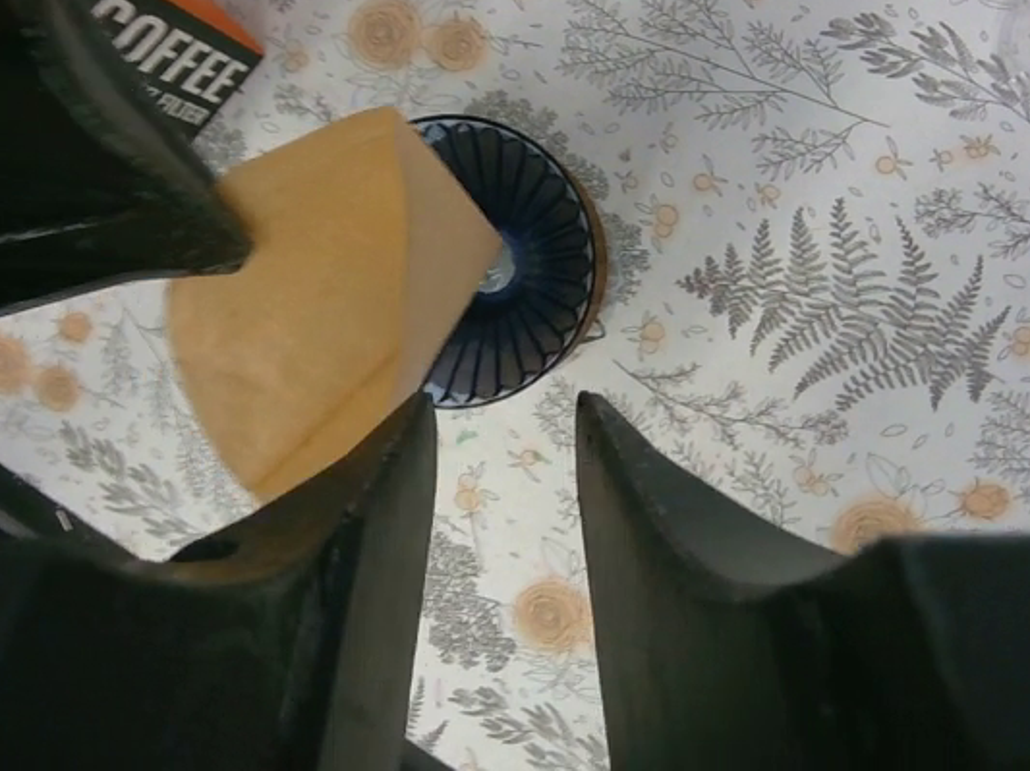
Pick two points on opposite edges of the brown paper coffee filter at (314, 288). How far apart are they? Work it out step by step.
Actual size: about 9.0 cm
Endpoints: (189, 397), (447, 174)
Size in the image = sqrt((447 - 189)^2 + (397 - 174)^2) = 341 px
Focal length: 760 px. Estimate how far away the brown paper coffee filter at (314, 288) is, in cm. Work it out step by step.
Distance = focal length * actual size / size in the image = 760 * 9.0 / 341 = 20.1 cm
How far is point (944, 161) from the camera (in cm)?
36.5
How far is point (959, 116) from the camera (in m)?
0.363
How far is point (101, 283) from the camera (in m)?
0.171
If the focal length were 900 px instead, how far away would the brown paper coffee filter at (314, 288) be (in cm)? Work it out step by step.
Distance = focal length * actual size / size in the image = 900 * 9.0 / 341 = 23.8 cm
